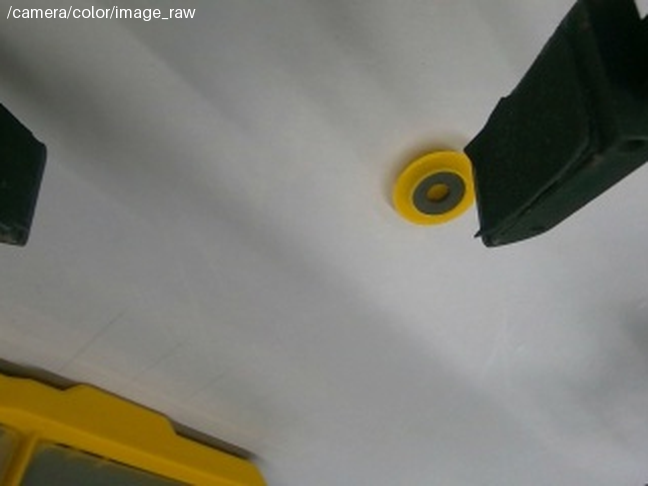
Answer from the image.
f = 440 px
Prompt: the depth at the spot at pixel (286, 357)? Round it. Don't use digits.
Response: Twenty-one centimetres

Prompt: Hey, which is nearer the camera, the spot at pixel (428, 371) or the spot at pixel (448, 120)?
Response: The spot at pixel (448, 120)

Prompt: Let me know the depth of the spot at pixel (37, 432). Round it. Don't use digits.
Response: Nineteen centimetres

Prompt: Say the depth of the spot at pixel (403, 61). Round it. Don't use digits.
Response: Thirteen centimetres

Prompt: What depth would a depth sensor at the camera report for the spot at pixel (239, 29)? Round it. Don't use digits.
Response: Twelve centimetres

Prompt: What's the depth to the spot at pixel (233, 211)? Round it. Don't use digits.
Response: Sixteen centimetres

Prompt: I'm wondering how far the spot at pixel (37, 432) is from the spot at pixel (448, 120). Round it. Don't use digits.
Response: Twenty-two centimetres

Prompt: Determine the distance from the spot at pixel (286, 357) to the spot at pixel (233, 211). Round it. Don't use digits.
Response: Nine centimetres

